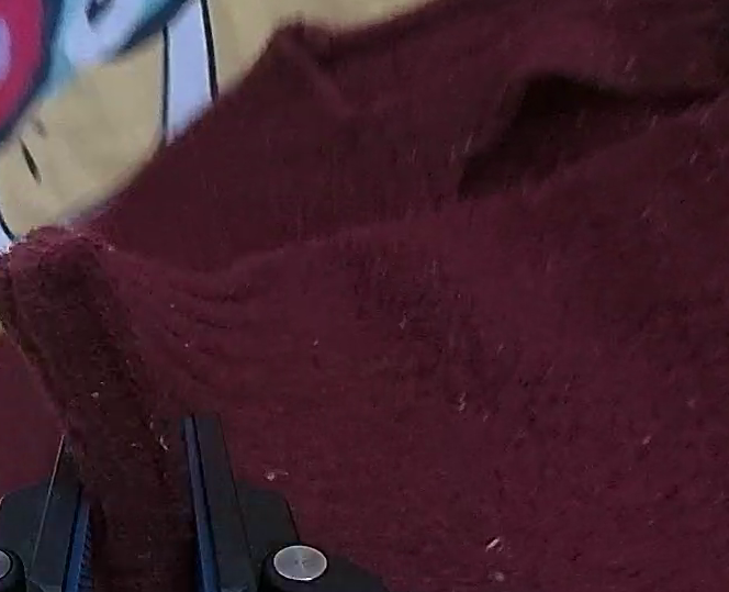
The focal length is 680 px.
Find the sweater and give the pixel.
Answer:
[602, 328]

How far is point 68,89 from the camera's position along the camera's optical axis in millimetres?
370

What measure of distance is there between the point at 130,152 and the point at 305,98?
4.35 inches

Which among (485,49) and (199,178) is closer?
(485,49)

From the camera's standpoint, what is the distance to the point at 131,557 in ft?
0.31

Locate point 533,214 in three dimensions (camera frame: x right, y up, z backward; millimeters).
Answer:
(49, 22, -188)

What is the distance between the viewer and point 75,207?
32.7cm

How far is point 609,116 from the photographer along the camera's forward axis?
184 millimetres

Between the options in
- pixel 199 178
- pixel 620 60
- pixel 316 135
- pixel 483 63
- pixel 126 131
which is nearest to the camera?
pixel 620 60

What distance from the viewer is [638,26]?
182 mm

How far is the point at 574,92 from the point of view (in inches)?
7.44

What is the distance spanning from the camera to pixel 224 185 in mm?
261

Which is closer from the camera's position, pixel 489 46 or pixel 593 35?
pixel 593 35

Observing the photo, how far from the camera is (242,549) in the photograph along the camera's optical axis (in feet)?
0.27

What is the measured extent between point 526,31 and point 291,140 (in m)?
0.10

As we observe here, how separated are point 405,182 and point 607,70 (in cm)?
7.5

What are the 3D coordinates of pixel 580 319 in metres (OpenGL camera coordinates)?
(0.057, -0.006, -0.173)

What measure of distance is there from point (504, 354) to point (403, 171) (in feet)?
0.24
